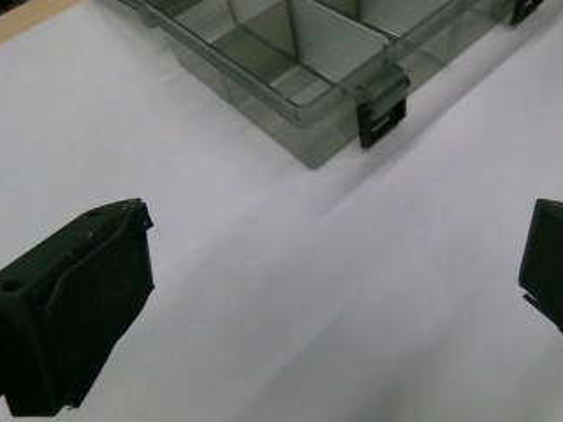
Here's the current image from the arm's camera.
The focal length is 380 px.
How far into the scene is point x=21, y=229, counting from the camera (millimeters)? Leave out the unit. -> 191
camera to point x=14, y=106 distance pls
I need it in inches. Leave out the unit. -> 9.7
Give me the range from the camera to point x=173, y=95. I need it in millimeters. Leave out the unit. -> 224
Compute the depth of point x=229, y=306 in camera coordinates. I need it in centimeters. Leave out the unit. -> 15.0
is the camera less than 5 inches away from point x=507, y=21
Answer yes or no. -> No
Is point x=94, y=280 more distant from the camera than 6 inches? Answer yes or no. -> No
